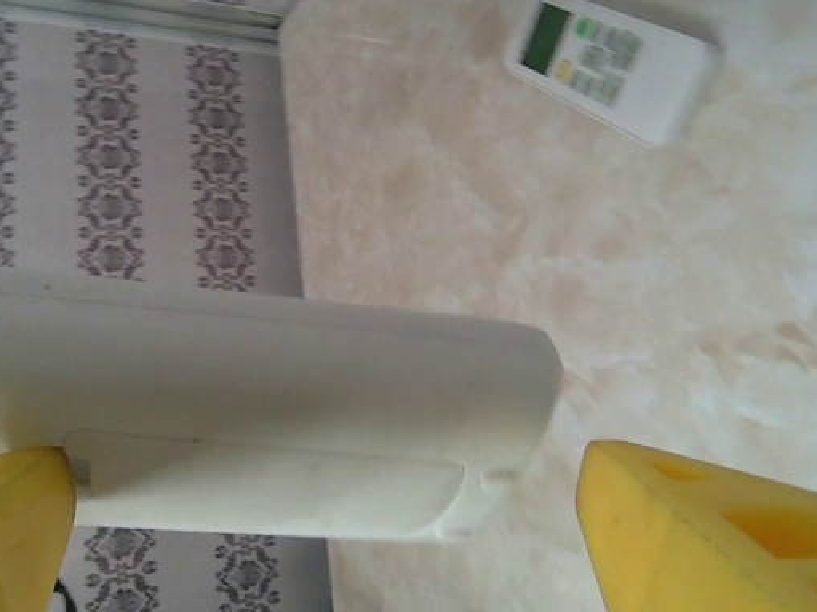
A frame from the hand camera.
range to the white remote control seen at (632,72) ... 321 millimeters.
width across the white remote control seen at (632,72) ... 52 millimeters.
